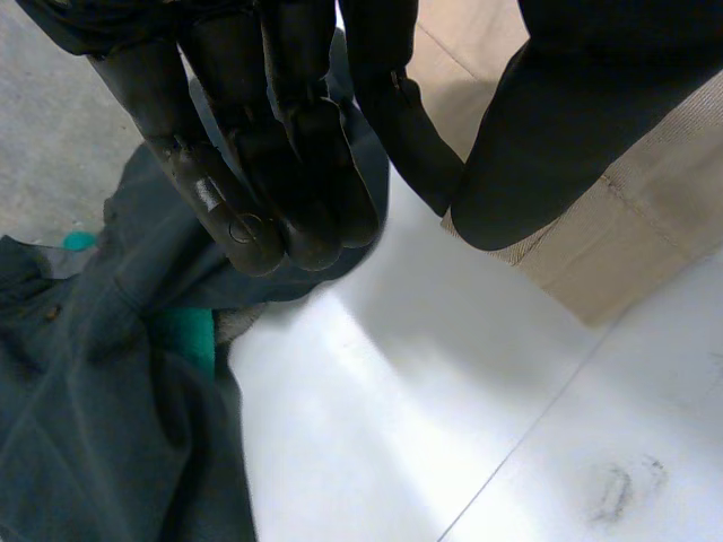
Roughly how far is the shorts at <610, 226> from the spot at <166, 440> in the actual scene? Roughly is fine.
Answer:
204 mm
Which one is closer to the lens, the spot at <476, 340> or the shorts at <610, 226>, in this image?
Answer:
the shorts at <610, 226>
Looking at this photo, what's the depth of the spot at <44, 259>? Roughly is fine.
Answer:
470 mm
